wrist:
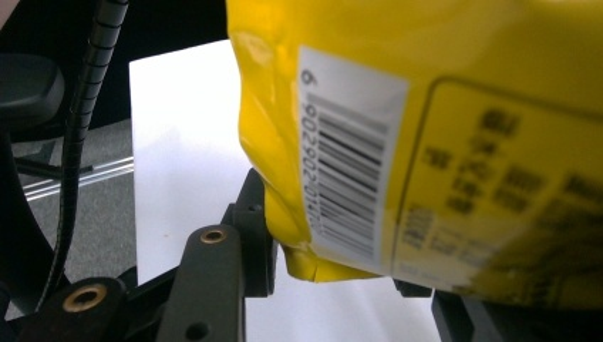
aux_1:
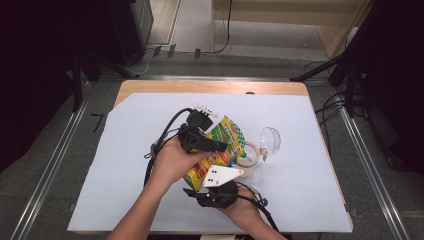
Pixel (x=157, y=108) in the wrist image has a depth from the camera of 29.7 centimeters.
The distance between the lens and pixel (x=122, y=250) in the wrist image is 95.4 centimeters.
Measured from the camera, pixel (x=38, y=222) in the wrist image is 100.9 centimeters away.
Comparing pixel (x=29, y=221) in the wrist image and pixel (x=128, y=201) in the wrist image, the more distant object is pixel (x=128, y=201) in the wrist image.
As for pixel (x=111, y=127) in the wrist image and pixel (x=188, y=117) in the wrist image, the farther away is pixel (x=111, y=127) in the wrist image.
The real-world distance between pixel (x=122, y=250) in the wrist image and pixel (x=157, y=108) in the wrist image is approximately 83.4 centimeters.
